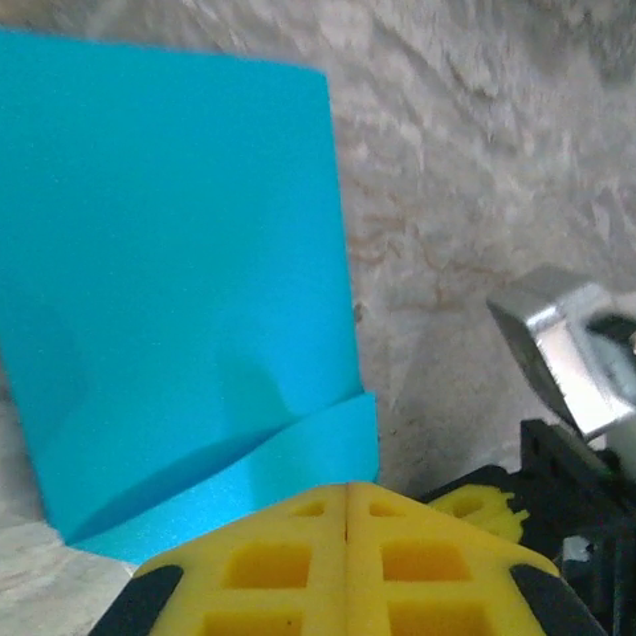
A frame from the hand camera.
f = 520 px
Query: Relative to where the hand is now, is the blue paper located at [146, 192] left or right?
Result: Left
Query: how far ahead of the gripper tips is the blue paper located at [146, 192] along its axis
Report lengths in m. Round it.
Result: 0.04 m
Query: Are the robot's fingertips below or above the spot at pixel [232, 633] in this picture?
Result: Above
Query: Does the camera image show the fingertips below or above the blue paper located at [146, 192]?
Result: Below
